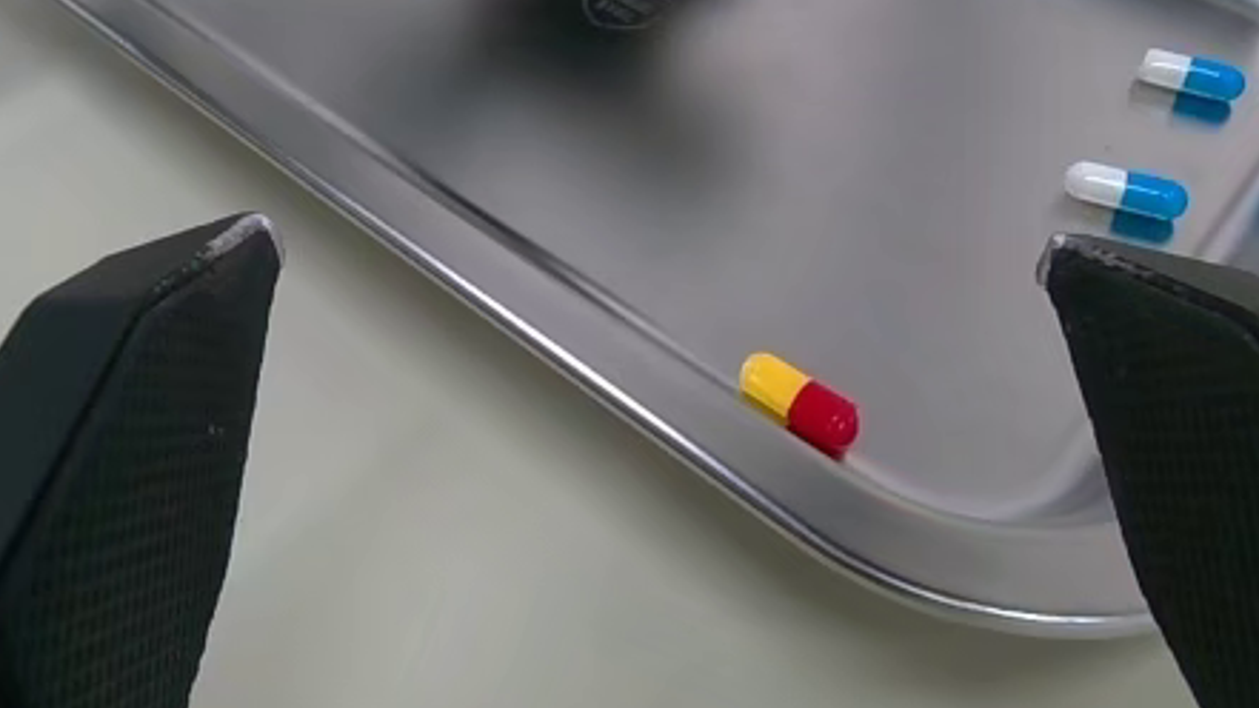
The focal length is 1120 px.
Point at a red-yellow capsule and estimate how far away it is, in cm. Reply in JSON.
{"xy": [797, 401], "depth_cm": 17.1}
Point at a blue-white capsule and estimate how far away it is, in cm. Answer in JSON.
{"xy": [1134, 192], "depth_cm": 20.1}
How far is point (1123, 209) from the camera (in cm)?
20.3
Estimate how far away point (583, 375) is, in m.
0.16
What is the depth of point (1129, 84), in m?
0.23
